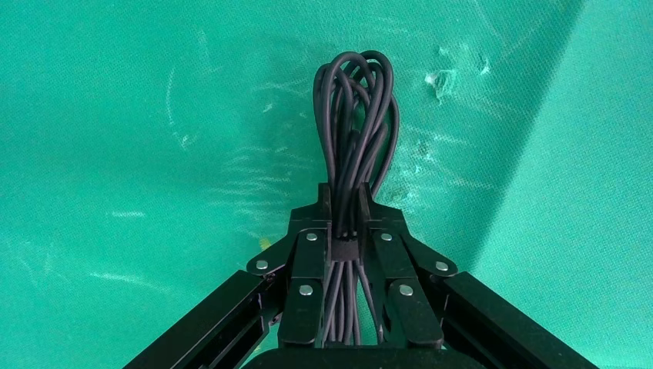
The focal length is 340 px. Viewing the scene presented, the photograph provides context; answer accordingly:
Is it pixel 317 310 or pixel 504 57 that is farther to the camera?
pixel 504 57

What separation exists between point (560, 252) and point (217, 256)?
194mm

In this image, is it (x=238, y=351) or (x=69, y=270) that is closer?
(x=238, y=351)

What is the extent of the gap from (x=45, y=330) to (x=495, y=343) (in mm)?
255

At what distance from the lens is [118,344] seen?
207 millimetres

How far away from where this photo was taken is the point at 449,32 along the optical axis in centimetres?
16.5

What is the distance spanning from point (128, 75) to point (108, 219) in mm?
81

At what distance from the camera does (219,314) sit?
0.289ft

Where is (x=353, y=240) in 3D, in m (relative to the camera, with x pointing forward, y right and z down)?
(0.159, 0.012, 0.025)

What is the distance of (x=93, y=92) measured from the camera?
0.579 ft

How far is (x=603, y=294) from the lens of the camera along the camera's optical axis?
0.625 feet

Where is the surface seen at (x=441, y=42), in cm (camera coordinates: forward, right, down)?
(16.6, 5.7, -7.3)

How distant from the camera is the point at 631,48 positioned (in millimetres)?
164

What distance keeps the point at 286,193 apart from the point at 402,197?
63 millimetres

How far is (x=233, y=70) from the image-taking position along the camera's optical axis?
172mm

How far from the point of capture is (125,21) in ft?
0.555

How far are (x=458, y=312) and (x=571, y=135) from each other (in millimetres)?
134

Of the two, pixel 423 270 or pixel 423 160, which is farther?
pixel 423 160

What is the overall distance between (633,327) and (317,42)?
24.1 centimetres

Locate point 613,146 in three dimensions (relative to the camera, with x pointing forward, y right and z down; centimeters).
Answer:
(17.4, 15.0, -2.2)

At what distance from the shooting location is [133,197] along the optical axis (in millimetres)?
187
